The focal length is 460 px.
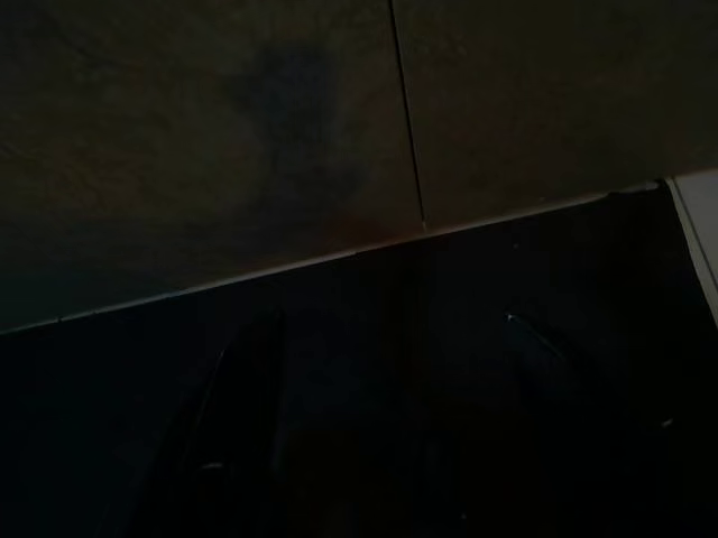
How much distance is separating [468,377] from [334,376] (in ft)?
0.688

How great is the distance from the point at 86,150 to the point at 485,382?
59.0 cm

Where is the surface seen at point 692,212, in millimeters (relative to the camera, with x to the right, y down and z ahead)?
(508, -73, 675)

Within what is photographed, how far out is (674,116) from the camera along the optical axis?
0.451 m

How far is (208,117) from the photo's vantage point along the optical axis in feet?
1.047

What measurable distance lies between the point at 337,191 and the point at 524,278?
14.77 inches

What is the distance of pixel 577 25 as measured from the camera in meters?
0.295

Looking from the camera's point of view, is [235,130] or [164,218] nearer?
[235,130]

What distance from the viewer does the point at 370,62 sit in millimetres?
293

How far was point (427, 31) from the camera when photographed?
0.906ft

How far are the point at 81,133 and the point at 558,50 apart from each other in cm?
33.8

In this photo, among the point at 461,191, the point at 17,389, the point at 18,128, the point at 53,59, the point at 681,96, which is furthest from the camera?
the point at 17,389

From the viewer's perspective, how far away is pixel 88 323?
0.815 m

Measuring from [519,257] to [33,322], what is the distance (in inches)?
33.34

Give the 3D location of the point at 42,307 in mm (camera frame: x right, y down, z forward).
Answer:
(-504, 75, 722)

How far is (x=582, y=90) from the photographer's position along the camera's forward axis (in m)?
0.373

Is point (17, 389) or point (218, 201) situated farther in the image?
point (17, 389)

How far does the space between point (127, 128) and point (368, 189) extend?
249 mm

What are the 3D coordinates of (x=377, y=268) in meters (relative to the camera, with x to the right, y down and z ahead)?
(0.034, 0.012, 0.736)

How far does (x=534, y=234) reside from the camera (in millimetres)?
717

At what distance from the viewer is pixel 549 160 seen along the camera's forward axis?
0.506 meters

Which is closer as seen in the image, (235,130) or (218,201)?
(235,130)

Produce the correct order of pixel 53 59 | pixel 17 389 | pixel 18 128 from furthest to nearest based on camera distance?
pixel 17 389 → pixel 18 128 → pixel 53 59
